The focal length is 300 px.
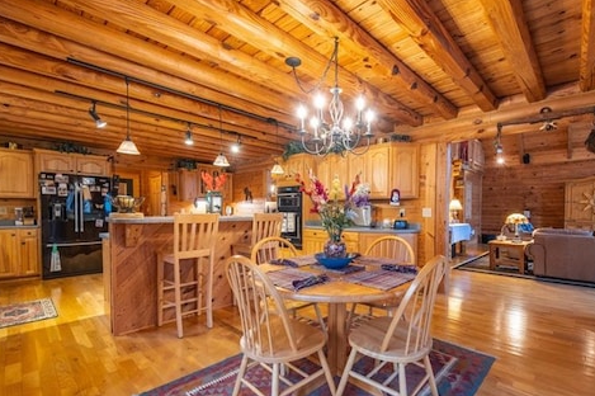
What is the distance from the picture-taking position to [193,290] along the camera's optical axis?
3382mm

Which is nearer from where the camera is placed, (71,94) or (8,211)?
(71,94)

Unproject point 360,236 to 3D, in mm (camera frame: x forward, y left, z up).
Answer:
(4270, -967, -586)

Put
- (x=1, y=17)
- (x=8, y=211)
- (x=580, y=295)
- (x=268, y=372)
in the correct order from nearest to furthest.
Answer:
(x=268, y=372), (x=1, y=17), (x=580, y=295), (x=8, y=211)

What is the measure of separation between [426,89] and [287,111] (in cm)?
165

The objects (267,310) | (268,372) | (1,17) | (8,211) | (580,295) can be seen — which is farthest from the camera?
(8,211)

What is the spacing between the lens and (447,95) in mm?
3460

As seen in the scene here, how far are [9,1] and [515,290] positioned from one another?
18.9 feet

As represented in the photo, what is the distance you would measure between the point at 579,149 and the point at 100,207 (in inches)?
435

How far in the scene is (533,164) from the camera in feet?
26.2

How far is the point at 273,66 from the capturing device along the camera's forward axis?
294 centimetres

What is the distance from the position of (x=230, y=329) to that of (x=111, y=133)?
419 centimetres

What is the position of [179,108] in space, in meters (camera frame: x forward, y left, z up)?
(3.95, 1.40, 1.07)

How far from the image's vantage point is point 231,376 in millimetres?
2053

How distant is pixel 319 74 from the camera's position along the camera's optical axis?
9.09 ft

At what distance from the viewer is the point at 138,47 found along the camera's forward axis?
103 inches

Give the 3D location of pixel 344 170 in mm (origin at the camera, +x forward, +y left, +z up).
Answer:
(4821, -805, 421)

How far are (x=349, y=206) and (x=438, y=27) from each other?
4.55 ft

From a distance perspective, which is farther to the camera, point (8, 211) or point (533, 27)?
point (8, 211)

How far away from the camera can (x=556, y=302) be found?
327 centimetres

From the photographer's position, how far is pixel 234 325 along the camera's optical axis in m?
3.01

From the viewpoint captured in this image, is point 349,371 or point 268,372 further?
point 268,372

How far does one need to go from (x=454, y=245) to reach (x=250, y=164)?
18.0 feet
